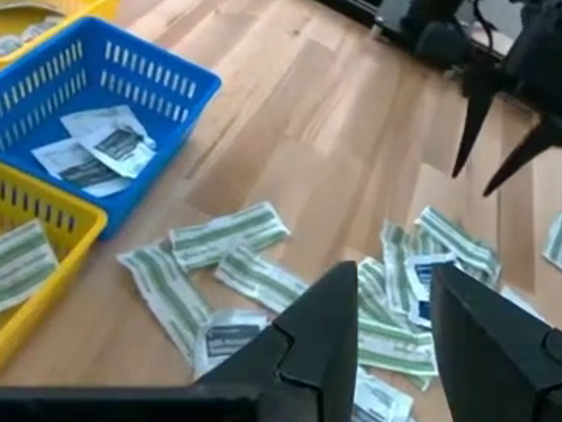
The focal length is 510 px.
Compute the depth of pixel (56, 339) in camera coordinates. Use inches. 12.0 inches
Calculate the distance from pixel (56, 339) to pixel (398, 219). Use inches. 10.7 inches
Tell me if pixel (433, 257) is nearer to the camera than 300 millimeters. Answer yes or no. No
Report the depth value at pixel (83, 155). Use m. 0.379 meters
